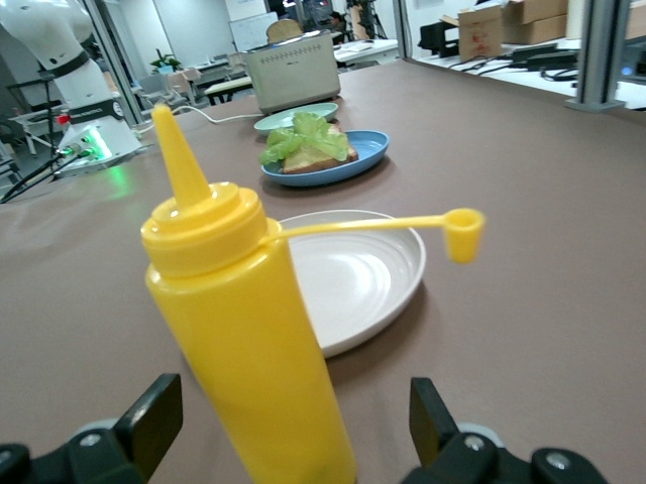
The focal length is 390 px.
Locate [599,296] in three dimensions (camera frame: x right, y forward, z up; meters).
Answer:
(0.179, 0.254, -0.035)

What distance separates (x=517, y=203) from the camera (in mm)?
383

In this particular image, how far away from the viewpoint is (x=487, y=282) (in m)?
0.291

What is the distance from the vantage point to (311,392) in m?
0.142

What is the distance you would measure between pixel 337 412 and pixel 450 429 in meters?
0.063

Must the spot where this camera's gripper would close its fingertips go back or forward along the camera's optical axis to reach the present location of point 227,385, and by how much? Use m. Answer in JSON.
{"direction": "back", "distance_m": 0.036}

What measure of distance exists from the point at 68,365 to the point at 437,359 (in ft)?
0.946

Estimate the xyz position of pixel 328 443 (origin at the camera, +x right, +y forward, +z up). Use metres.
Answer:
(0.001, 0.156, -0.080)

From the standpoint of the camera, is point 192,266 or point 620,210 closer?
point 192,266

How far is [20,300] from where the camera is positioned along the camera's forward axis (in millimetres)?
434

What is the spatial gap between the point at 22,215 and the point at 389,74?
44.43 inches

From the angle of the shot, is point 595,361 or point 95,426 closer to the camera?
point 595,361

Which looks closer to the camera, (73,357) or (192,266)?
(192,266)

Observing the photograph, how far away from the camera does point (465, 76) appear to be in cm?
101.5

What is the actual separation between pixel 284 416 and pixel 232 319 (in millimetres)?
48

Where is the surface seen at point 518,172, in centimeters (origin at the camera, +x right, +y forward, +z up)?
(21.9, 44.2, 8.0)

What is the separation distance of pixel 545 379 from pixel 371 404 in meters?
0.096

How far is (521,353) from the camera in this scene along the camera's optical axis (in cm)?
22.9

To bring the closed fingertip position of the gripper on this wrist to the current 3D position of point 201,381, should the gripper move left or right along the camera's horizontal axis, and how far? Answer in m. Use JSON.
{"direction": "left", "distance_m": 0.032}

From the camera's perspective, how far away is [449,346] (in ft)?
0.804

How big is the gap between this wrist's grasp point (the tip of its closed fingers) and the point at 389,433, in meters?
0.072

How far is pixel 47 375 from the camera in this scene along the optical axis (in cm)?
30.9

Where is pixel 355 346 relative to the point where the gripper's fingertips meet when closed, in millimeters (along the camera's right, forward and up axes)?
(30, 82, -5)

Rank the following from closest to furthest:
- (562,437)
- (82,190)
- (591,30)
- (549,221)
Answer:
1. (562,437)
2. (549,221)
3. (591,30)
4. (82,190)

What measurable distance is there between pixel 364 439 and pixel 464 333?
0.096 m

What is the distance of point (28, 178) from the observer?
0.952 meters

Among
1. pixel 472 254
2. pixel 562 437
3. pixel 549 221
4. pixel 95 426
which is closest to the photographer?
pixel 472 254
